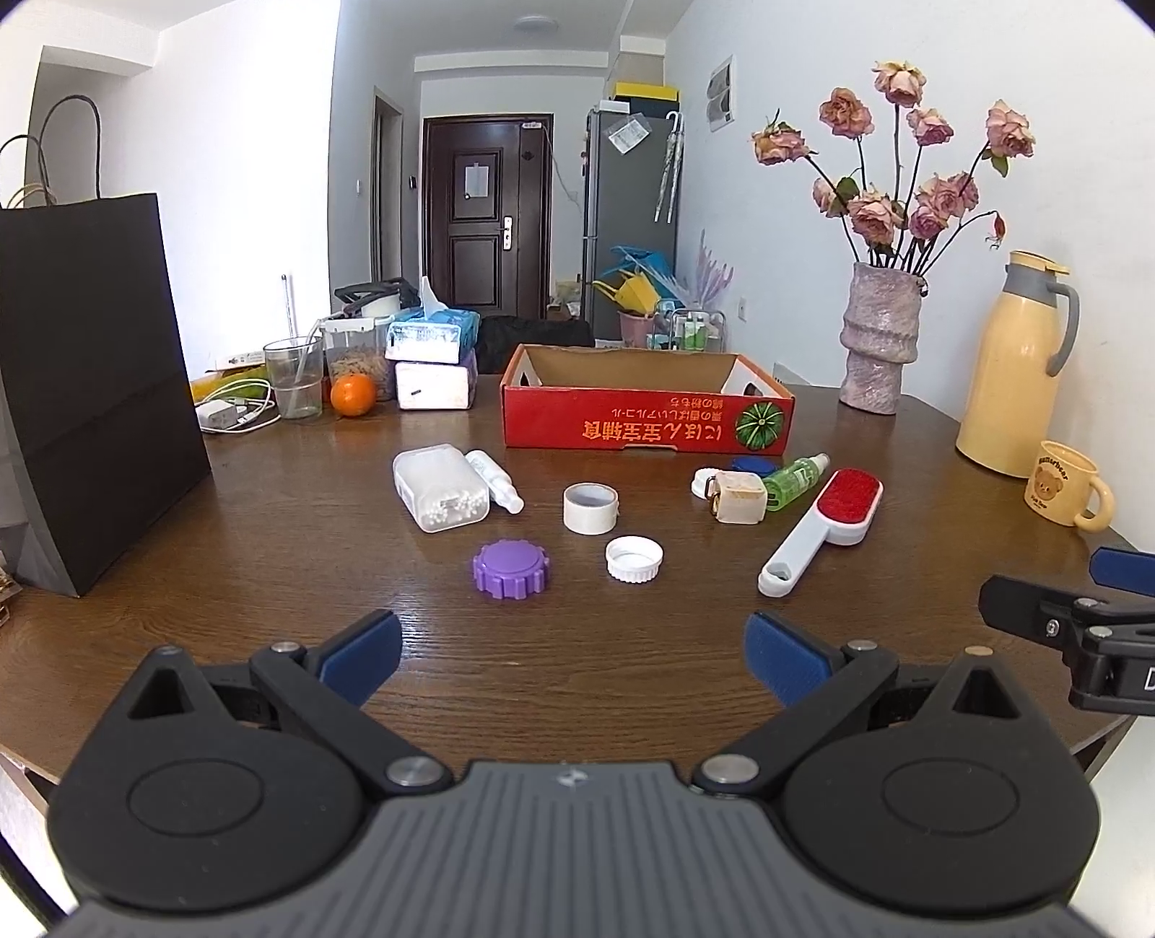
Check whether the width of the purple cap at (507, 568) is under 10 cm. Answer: yes
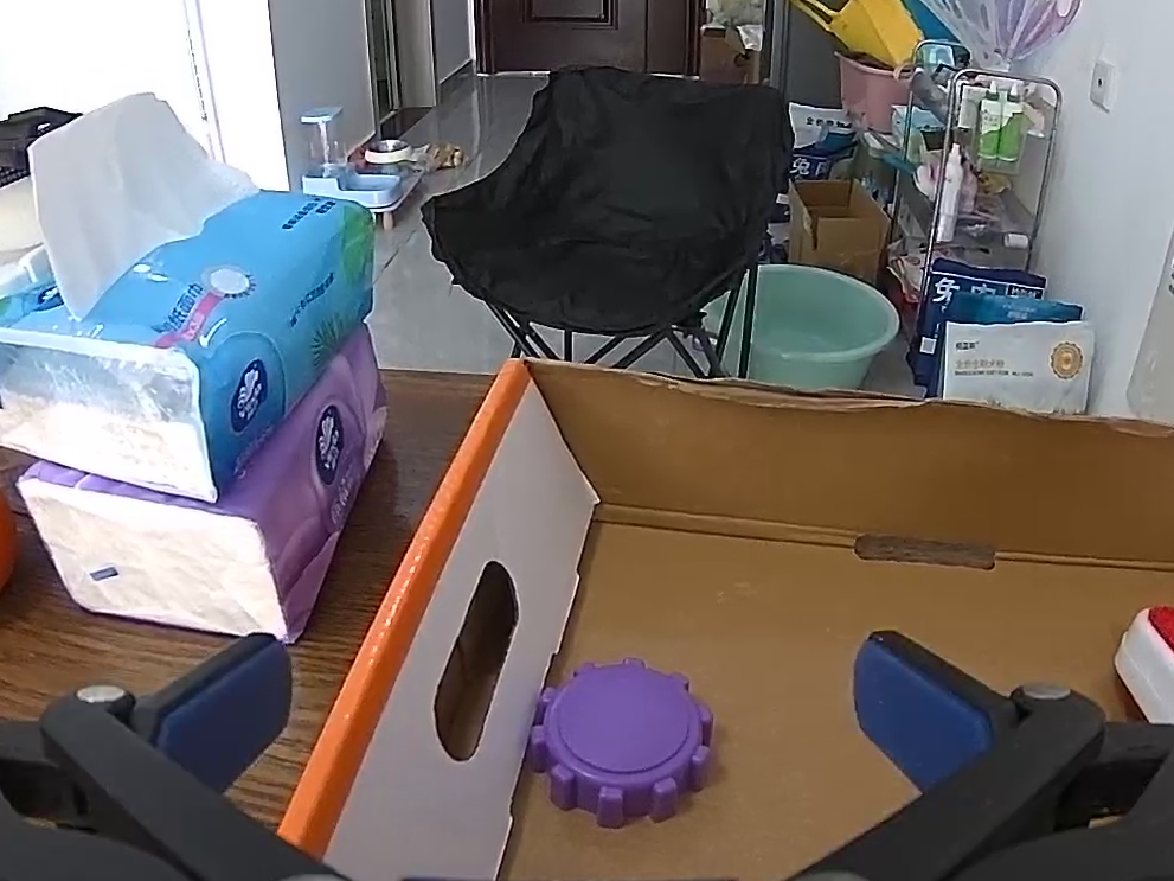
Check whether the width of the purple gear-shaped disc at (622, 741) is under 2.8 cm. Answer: no
